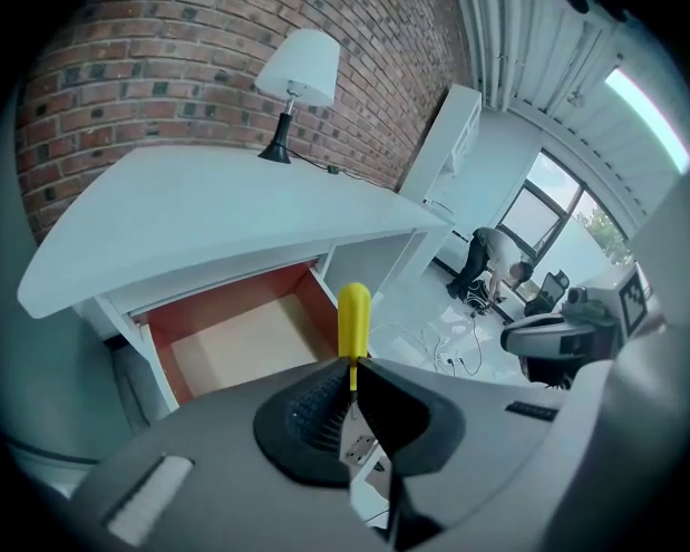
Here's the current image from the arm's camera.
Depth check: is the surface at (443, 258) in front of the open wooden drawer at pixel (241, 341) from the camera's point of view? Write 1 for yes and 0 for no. 0
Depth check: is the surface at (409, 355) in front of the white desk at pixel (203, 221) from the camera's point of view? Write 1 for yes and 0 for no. 0
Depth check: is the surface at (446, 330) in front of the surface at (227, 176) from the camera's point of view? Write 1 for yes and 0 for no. 0
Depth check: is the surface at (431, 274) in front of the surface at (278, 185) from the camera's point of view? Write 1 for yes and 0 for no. 0
